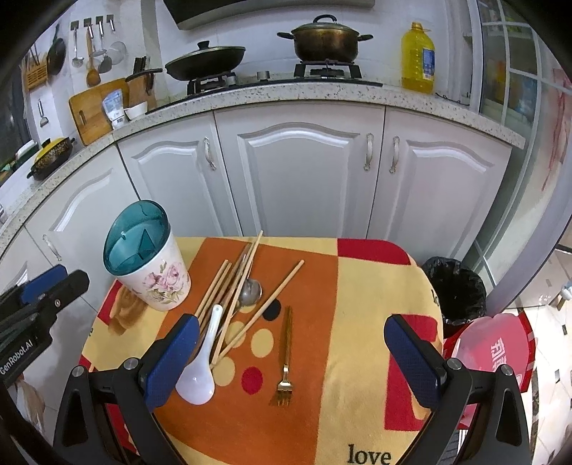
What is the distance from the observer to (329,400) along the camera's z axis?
8.52 inches

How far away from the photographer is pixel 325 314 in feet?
0.976

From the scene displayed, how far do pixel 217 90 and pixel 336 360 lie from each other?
2.376 ft

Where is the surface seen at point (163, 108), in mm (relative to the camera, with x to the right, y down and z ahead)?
(-375, -438, 477)

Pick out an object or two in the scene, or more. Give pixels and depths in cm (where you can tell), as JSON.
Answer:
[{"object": "red stool", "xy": [497, 351]}, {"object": "white ceramic spoon", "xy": [200, 372], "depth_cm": 23.5}, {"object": "gold fork", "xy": [286, 358], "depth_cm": 25.6}, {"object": "floral utensil holder", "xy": [157, 283], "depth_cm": 26.5}, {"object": "metal spoon", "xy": [251, 290], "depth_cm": 31.3}, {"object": "black bin", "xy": [454, 293], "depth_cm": 64.0}]

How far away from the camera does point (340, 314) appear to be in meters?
0.296

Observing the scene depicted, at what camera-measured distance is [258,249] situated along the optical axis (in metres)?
0.394

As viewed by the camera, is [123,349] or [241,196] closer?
[123,349]

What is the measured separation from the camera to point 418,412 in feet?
0.602

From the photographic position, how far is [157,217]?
0.293 m

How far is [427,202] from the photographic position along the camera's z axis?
0.568 m

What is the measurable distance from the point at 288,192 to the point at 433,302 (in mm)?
501

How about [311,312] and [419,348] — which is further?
[311,312]

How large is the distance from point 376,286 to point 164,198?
2.606 feet

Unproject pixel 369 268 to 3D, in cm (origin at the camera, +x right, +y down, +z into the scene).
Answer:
(13.3, 2.3, 34.5)

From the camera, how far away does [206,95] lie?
45.3 centimetres

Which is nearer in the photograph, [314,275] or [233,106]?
[314,275]

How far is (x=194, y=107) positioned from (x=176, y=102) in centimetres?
14.9
